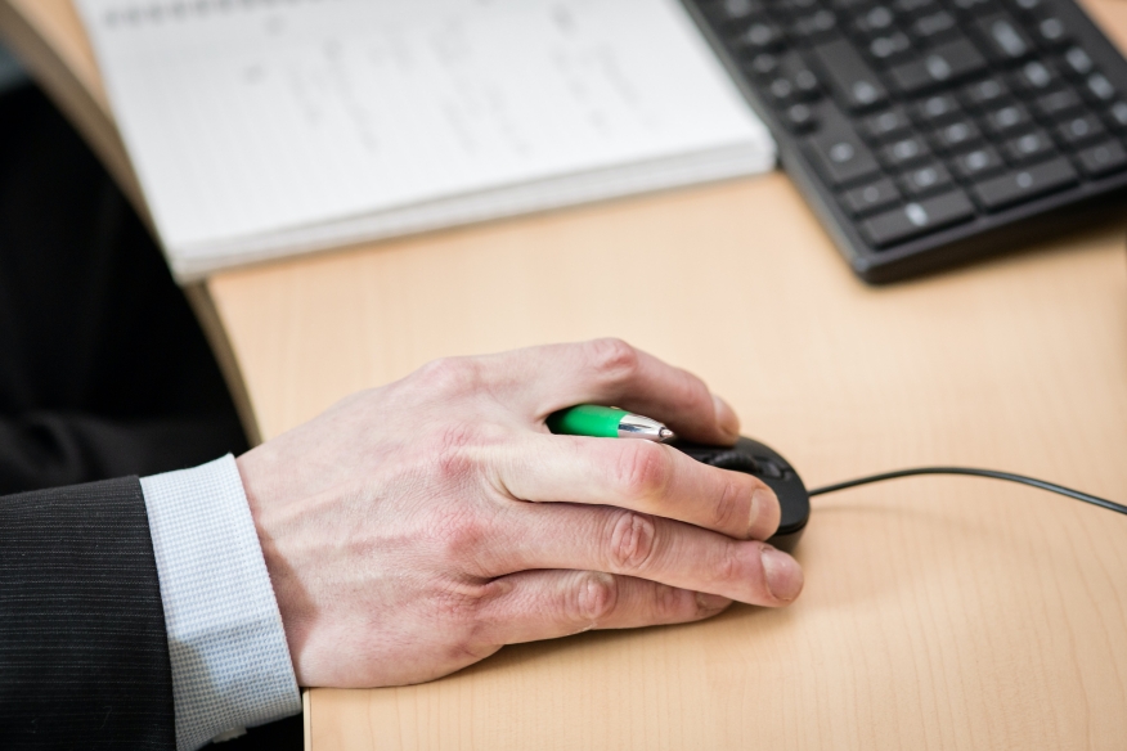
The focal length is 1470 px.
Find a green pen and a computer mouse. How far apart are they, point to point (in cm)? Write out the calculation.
Green pen: at (606, 423), depth ≈ 43.2 cm
Computer mouse: at (768, 475), depth ≈ 44.7 cm
Gap in the image plane ≈ 5.2 cm
Depth gap = 44.7 − 43.2 = 1.5 cm
Distance = √(gap in the image plane² + depth gap²) = √(5.2² + 1.5²) = 5.4 cm
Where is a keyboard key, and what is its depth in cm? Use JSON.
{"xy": [917, 219], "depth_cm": 51.5}
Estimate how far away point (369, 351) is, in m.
0.501
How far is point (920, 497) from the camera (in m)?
0.457
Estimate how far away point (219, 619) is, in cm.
42.4
